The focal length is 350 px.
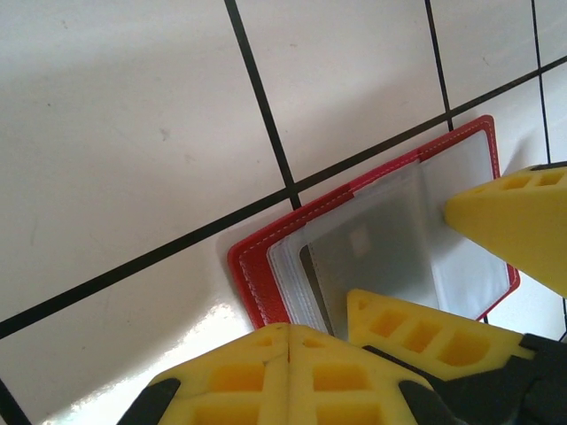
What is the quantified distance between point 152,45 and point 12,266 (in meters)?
0.070

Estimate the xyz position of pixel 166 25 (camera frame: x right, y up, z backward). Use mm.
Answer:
(-33, 55, -101)

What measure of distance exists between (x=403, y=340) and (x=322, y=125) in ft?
0.263

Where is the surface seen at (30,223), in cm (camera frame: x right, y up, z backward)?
(-6.3, -0.2, -8.8)

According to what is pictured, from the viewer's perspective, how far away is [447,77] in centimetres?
17.0

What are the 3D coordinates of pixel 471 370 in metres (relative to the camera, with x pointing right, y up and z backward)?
(0.041, -0.034, -0.075)

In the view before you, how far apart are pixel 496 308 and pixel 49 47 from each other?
0.247m

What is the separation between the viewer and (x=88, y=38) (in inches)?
3.58

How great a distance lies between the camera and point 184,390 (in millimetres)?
61

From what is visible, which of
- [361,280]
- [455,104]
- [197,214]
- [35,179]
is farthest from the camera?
[455,104]

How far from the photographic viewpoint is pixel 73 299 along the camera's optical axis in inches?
3.70

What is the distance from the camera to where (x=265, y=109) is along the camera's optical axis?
12.0 cm

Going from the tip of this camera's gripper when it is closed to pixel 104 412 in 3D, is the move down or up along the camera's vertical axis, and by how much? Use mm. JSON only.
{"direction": "down", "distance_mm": 23}

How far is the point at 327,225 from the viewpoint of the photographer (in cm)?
13.1

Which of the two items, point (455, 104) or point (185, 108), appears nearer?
point (185, 108)

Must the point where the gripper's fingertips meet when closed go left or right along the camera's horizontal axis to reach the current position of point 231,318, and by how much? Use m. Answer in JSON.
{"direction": "left", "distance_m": 0.018}

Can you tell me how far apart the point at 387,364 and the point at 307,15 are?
117 mm

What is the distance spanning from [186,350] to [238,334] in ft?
0.060

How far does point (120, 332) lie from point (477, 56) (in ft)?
0.675

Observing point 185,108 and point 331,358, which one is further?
point 185,108

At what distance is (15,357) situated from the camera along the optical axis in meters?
0.088

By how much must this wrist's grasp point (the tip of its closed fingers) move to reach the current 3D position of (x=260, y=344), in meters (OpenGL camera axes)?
(-0.006, 0.004, 0.014)

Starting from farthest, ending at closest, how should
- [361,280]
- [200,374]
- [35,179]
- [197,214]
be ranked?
[361,280] > [197,214] > [35,179] > [200,374]

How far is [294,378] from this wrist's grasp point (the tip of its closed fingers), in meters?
0.029

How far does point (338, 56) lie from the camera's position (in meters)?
0.134

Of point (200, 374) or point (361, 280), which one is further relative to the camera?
point (361, 280)

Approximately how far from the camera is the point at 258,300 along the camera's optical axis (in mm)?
118
